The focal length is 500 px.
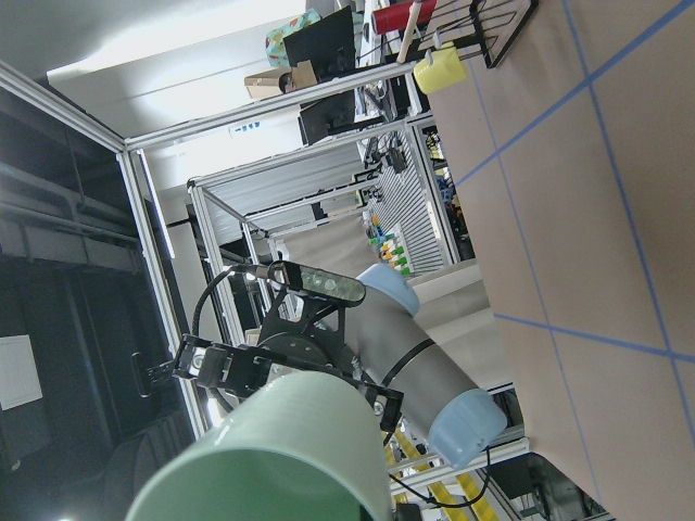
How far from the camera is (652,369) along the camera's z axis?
0.76 meters

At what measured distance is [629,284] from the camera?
760 mm

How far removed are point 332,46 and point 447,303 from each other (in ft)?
4.15

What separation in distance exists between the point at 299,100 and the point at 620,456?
1.23 metres

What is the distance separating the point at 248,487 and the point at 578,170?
77.4 cm

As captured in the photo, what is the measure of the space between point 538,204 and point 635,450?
48.2 cm

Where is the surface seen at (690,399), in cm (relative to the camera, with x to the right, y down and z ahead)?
(47.7, 19.7, 69.4)

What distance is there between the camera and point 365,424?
15.8 cm

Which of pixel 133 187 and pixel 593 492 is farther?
pixel 133 187

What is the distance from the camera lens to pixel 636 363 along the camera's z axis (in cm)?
80.4

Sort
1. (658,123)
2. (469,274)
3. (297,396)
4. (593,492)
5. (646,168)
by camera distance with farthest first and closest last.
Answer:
(469,274) > (593,492) > (646,168) > (658,123) > (297,396)

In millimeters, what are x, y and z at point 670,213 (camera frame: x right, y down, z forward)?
(402, -57, 622)

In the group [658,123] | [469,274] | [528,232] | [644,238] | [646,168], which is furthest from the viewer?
[469,274]

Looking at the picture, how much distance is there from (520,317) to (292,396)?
123.4cm

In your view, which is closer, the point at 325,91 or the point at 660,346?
the point at 660,346

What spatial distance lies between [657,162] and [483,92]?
21.00 inches

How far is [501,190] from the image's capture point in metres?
1.16

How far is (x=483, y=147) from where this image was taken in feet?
3.88

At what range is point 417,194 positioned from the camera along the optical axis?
2297mm

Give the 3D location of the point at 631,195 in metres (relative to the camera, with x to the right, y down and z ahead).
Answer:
(0.391, -0.087, 0.689)

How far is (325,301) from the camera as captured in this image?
445mm

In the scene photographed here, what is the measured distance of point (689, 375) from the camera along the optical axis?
0.68 m

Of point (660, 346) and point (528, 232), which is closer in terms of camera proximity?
point (660, 346)
